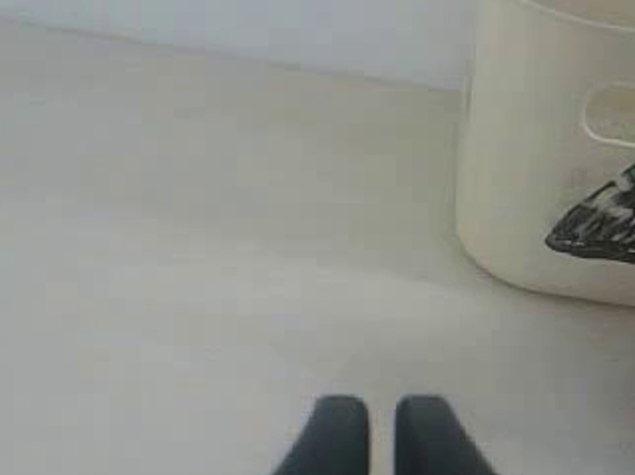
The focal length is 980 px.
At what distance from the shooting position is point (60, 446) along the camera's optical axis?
36.0cm

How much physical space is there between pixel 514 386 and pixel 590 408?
0.032m

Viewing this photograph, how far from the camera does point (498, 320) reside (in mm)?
446

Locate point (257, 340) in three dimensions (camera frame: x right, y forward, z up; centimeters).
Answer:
(-2.5, 41.9, -4.4)

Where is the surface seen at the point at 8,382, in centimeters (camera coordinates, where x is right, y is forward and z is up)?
(-11.7, 38.5, -5.5)

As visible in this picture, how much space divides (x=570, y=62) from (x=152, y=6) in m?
0.366

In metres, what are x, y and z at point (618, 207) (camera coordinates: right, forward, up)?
(0.134, 0.427, 0.013)

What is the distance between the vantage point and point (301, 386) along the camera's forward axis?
397 millimetres

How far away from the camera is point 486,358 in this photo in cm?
42.1

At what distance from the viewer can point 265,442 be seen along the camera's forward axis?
0.368m

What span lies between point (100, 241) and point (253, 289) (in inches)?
3.12

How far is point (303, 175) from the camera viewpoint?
546 mm

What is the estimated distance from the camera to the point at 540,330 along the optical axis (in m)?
0.442

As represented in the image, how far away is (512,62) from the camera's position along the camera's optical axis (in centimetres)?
41.0

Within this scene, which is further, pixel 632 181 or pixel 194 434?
pixel 632 181

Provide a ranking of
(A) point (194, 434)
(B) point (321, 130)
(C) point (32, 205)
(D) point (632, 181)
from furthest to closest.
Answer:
(B) point (321, 130)
(C) point (32, 205)
(D) point (632, 181)
(A) point (194, 434)

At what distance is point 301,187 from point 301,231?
46mm

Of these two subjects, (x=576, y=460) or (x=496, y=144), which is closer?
(x=576, y=460)

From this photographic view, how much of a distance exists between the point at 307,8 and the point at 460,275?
0.263 meters

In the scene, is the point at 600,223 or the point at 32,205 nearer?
the point at 600,223

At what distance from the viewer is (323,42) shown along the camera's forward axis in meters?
0.671

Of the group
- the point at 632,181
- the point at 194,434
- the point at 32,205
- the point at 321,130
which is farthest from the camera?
the point at 321,130

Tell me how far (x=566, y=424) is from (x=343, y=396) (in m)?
0.095
